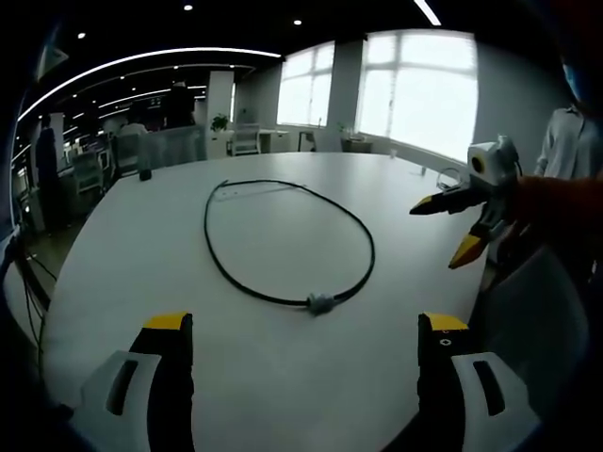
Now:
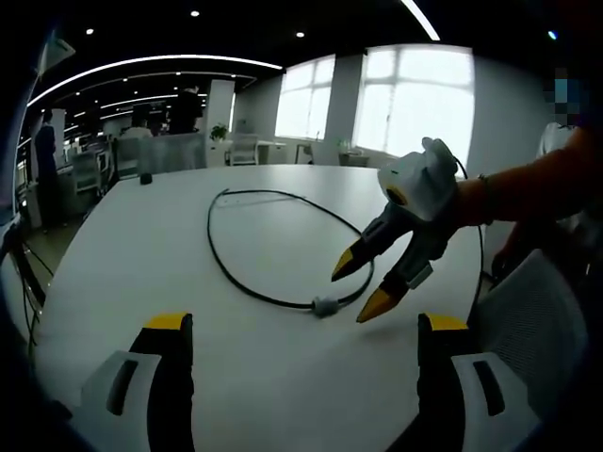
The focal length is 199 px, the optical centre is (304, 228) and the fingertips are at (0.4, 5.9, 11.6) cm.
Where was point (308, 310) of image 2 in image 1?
[303, 307]
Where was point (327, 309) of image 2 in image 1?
[322, 306]
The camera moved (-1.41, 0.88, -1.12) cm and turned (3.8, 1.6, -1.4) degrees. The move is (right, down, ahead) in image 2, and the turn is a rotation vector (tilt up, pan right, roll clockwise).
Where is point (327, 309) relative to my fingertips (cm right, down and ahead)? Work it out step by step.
Same point in image 1: (322, 306)
Lens distortion: too large to triangulate
Depth by eye ~ 23.5 cm
Right of the camera ~ 2.9 cm
Down from the camera ~ 10.2 cm
Offset = (right, down, depth) - fingertips = (2.9, 10.2, 23.5) - (0.4, 5.9, 11.6) = (2.5, 4.3, 11.9) cm
Between the fingers? no
